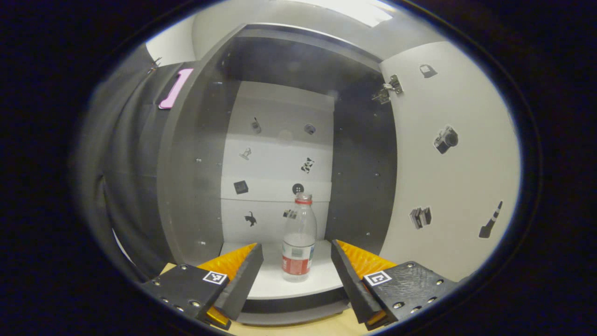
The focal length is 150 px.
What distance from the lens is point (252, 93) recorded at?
1.417 feet

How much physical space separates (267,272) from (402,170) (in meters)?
0.38

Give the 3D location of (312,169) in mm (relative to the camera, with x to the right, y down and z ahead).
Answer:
(54, -7, 490)

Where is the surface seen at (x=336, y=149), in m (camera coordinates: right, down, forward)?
(0.136, -0.085, 0.489)

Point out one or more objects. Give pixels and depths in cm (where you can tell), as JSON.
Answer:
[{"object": "cabinet door", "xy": [453, 172]}, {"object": "grey cabinet", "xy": [196, 177], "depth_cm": 20.1}, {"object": "white shelf", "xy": [275, 285]}, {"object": "clear plastic bottle", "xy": [298, 242]}]

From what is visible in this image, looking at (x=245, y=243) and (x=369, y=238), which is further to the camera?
(x=245, y=243)

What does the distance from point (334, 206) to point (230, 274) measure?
0.43m

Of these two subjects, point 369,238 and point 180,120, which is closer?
point 180,120

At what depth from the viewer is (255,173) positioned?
432mm

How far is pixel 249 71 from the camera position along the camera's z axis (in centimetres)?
35.0

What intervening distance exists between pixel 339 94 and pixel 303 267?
59.9 cm

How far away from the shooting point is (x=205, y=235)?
0.23 meters

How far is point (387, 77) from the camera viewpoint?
23.3 cm

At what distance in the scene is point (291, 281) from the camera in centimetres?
24.4

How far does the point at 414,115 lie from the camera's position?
0.19 metres

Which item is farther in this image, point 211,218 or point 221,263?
point 211,218

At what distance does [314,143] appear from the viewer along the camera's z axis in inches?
19.57

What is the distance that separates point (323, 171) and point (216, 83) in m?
0.43
